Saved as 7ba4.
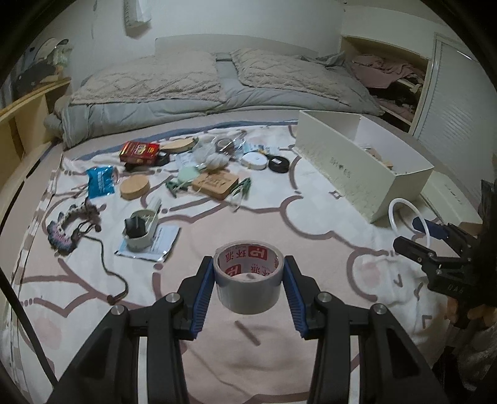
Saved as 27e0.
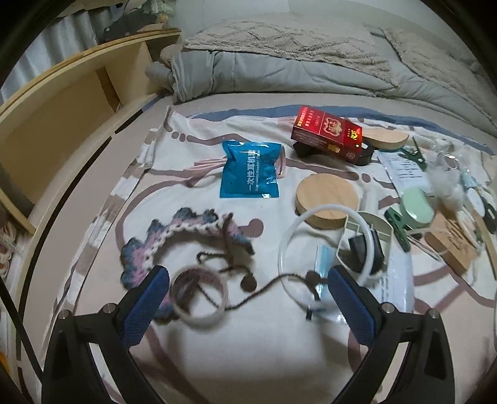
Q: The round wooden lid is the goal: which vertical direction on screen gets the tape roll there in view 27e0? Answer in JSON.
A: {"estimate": "up"}
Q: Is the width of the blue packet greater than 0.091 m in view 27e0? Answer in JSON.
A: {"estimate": false}
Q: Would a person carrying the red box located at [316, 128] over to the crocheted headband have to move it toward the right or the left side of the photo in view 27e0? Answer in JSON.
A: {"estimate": "left"}
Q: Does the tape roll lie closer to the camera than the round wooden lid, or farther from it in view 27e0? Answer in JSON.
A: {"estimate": "closer"}
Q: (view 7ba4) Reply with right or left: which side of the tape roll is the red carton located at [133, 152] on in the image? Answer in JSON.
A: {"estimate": "left"}
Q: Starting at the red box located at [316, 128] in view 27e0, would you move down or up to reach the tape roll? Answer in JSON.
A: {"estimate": "down"}
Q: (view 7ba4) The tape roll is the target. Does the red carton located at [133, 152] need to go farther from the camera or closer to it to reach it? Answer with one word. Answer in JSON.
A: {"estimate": "closer"}
